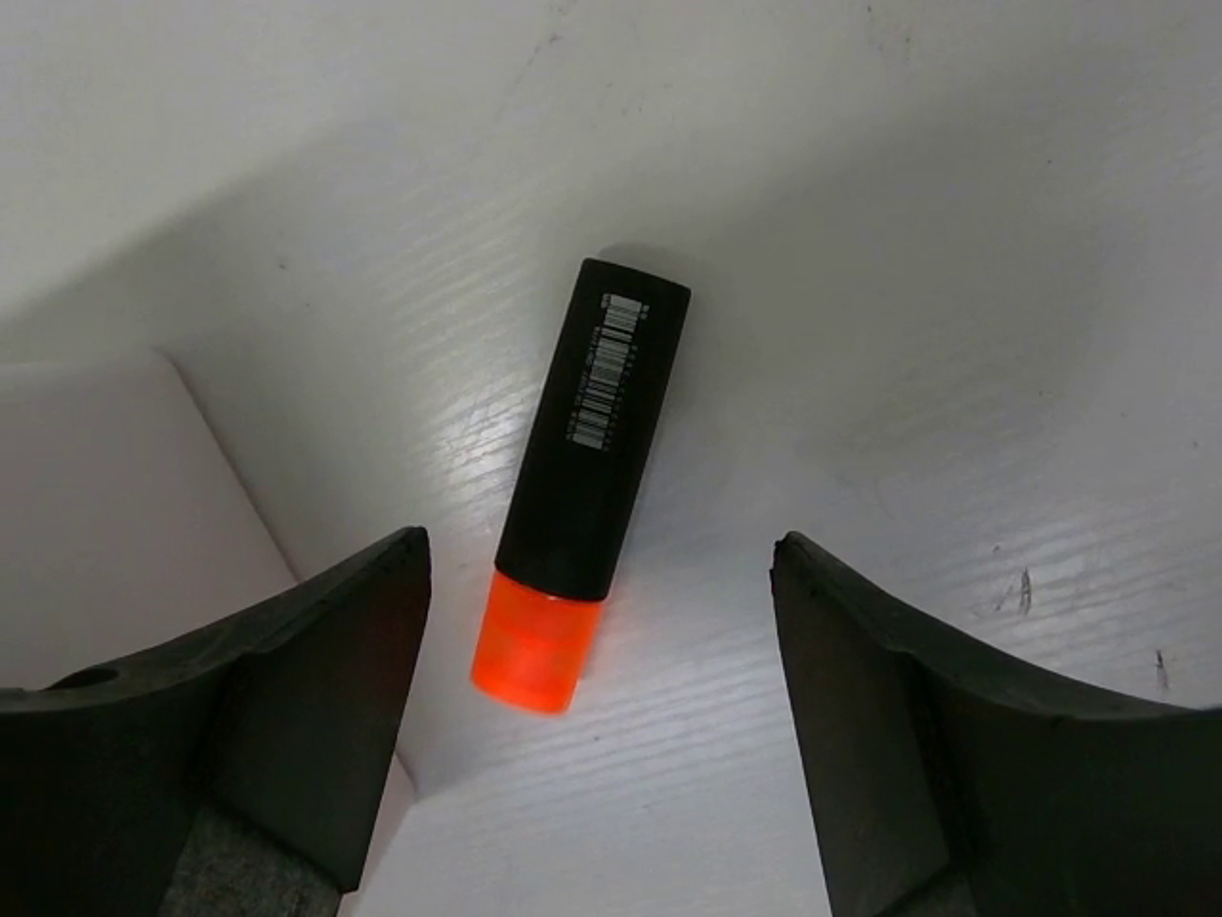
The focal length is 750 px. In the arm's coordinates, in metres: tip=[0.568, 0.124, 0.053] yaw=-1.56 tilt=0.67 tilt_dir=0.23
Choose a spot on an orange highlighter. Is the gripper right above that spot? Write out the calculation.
Orange highlighter: at (604, 390)
Where the gripper would land: (614, 523)
Gap right in the picture ≈ -0.002 m
Gap up in the picture ≈ 0.030 m
Picture right, in the arm's axes = (cos(yaw), sin(yaw)) = (cos(-1.56), sin(-1.56)) = (0.011, -1.000)
Picture up, in the arm's axes = (-sin(yaw), cos(yaw)) = (1.000, 0.011)
Move = gap right × picture right + gap up × picture up = -0.002 × (0.011, -1.000) + 0.030 × (1.000, 0.011) = (0.030, 0.002) m
New position = tip + move = (0.568, 0.124) + (0.030, 0.002) = (0.598, 0.126) m
Length of the move = √(0.030² + 0.002²) = 0.030 m
Lined up (within 0.02 m)? 0.030 ≥ 0.02, so no
